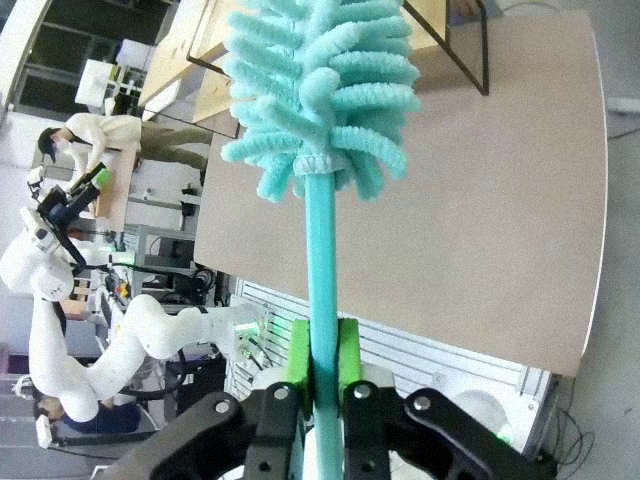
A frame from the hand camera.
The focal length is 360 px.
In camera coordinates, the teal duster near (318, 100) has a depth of eleven centimetres.
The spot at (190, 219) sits three hundred thirty centimetres from the camera.
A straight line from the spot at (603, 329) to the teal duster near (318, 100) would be one hundred thirty-two centimetres long.
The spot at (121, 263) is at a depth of two hundred fifteen centimetres.
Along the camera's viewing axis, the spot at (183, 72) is sixty-four centimetres out.
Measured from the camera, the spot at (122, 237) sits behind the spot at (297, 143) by two hundred thirty-nine centimetres.
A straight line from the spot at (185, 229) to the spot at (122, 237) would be eighty-six centimetres long.
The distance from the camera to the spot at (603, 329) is ninety-five centimetres.
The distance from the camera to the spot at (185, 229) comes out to three hundred thirty-four centimetres.
